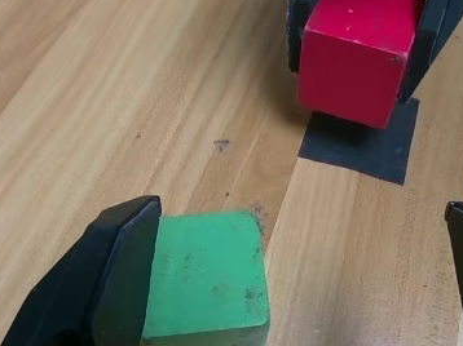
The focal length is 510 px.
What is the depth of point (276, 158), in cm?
23.1
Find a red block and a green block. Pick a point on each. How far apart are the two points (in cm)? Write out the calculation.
Red block: at (361, 29), depth ≈ 18.4 cm
Green block: at (208, 313), depth ≈ 15.2 cm
Gap in the image plane ≈ 10.8 cm
Depth gap = 18.4 - 15.2 = 3.2 cm
Straight-line distance = sqrt(gap in the image plane^2 + depth gap^2) = sqrt(10.8^2 + 3.2^2) = 11.3 cm
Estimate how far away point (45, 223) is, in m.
0.209
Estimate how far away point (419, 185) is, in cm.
22.6
